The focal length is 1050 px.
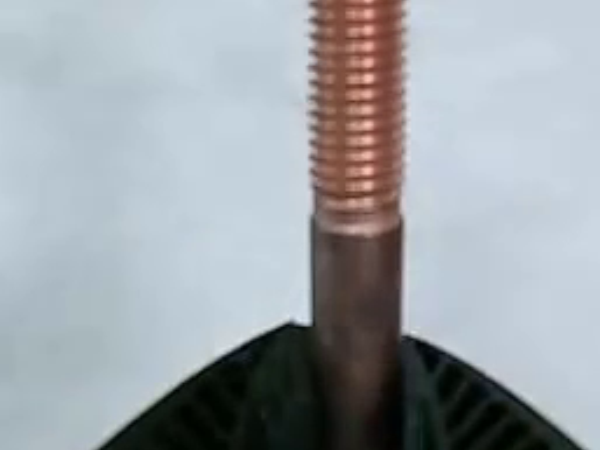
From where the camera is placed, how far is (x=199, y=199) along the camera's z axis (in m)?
0.21

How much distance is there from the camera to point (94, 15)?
0.20 m

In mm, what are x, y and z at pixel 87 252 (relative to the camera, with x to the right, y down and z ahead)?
(-42, 6, 216)

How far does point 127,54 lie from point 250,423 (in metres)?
0.10

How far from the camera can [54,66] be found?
0.20 meters

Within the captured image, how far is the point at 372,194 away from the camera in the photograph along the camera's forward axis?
112mm

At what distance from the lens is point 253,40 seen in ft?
0.65

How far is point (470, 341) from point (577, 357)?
0.02 m

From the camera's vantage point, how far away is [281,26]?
196 millimetres

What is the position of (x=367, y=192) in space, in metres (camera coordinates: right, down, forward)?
(0.007, -0.003, 0.112)

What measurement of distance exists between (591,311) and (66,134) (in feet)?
0.36

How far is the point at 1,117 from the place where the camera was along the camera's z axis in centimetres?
20.6

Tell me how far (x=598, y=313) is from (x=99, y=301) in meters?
0.10

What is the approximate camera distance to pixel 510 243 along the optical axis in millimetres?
209

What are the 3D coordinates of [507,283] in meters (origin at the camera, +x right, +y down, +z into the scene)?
(0.043, 0.012, 0.213)

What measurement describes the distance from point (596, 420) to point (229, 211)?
0.300 feet

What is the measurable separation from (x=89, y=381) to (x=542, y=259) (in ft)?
0.32

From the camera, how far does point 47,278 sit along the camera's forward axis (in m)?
0.22
